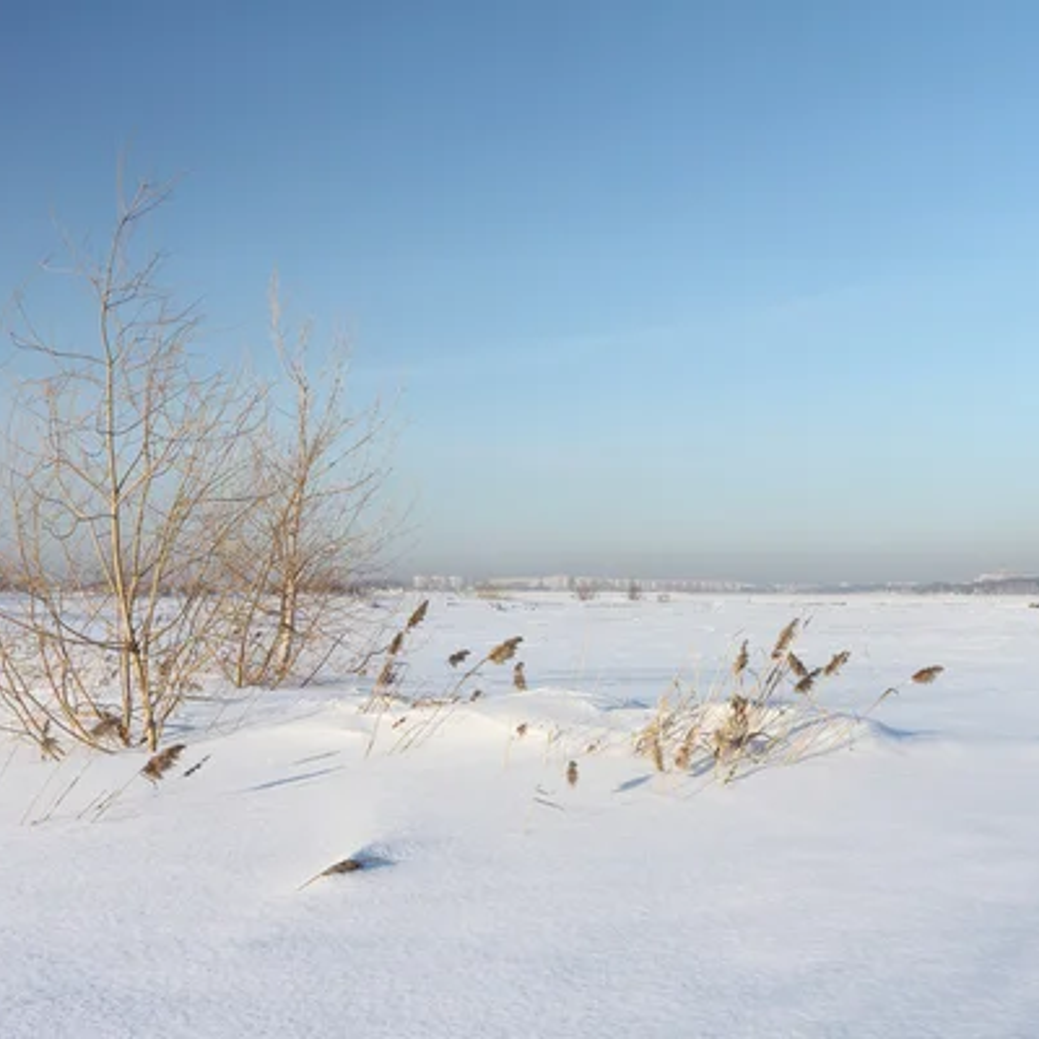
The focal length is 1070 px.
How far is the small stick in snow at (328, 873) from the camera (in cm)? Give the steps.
Opposite edges: (300, 886), (365, 866)
Actual size ≈ 15.4 cm
Size in pixels = √((365 − 300)² + (886 − 866)²) = 68 px
Depth = focal length × actual size ÷ size in pixels = 1070 × 15.4 ÷ 68 = 242.3 cm
